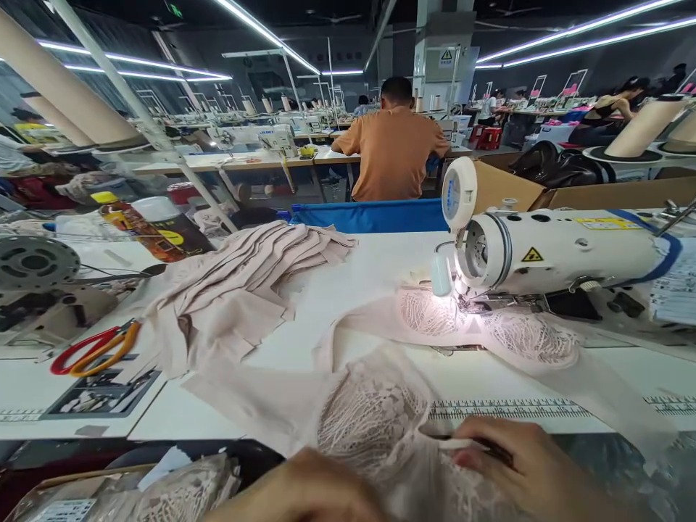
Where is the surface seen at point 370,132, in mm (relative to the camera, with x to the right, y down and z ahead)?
(113, -811, 1080)

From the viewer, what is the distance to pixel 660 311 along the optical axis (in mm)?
202

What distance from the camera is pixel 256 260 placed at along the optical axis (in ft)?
1.500

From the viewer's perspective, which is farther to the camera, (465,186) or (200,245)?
(200,245)

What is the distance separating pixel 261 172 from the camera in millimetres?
1735

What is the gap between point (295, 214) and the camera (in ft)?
2.836

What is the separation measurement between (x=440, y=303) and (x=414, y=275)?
0.358ft

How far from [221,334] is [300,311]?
0.426ft

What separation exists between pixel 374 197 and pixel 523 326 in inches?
43.65

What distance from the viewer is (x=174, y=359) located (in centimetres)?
39.4

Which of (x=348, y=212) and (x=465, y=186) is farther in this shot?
(x=348, y=212)

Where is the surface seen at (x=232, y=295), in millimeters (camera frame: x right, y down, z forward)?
(-188, 77, 410)

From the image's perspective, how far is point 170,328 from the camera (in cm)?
42.1

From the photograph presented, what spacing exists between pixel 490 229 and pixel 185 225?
59.8 cm

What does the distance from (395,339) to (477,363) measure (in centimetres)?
12.6

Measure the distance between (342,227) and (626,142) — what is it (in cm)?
77.2

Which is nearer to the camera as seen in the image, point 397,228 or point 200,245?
point 200,245

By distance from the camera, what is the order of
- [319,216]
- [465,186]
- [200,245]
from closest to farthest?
[465,186], [200,245], [319,216]

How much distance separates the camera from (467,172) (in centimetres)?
23.2

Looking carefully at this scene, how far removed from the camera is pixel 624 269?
0.186 meters

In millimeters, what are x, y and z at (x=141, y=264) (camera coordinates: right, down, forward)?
(-531, 11, 677)

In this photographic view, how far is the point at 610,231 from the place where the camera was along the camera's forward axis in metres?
0.198

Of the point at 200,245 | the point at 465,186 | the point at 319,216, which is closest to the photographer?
the point at 465,186
